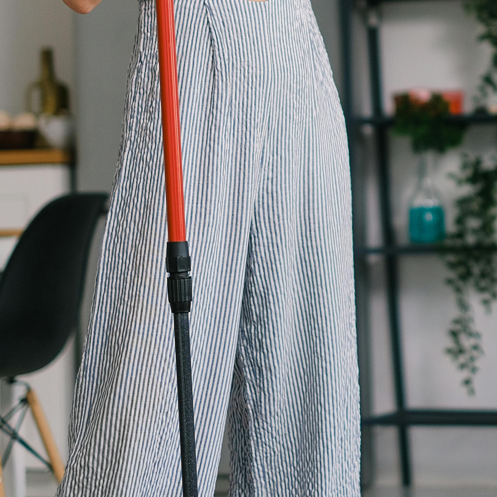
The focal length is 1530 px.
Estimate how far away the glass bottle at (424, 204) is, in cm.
460.5
